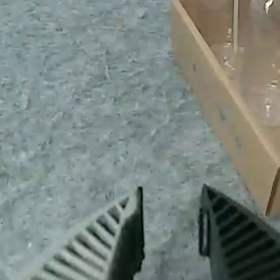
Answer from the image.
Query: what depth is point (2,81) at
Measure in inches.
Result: Somewhere near 13.5in.
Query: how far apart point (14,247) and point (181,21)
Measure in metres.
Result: Just about 0.169m.
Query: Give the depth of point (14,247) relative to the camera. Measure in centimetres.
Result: Roughly 25.6cm from the viewpoint.
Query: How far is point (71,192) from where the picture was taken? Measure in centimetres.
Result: Estimated at 27.5cm.
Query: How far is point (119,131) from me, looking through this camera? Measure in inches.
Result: Estimated at 11.9in.
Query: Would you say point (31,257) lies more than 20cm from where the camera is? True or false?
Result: True
